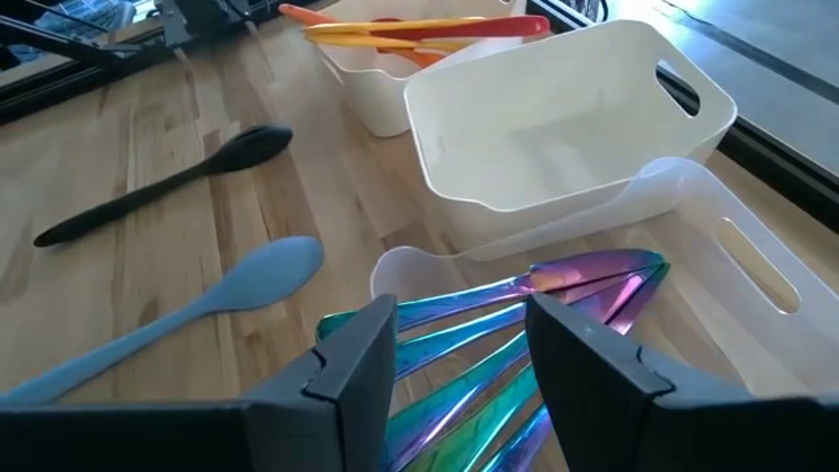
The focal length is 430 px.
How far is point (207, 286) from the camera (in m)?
0.352
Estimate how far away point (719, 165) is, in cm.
33.2
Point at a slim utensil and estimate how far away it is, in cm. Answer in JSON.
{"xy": [528, 25], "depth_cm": 36.1}
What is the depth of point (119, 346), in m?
0.326
